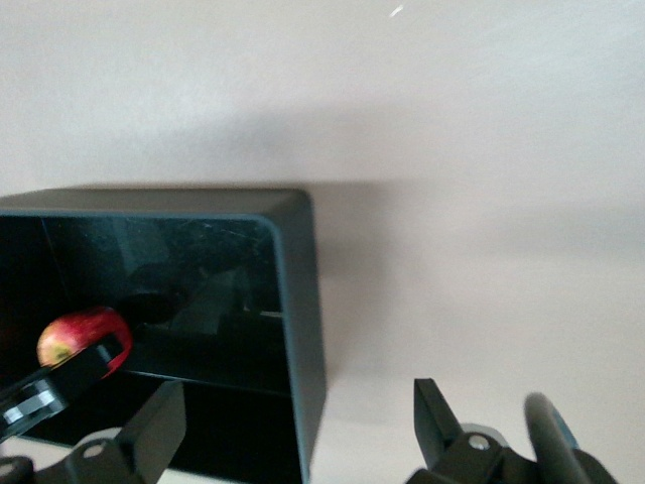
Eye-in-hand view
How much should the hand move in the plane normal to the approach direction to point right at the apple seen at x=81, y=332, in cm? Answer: Left 21 cm, then down 4 cm.
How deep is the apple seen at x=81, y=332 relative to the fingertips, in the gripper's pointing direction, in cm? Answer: 19 cm.
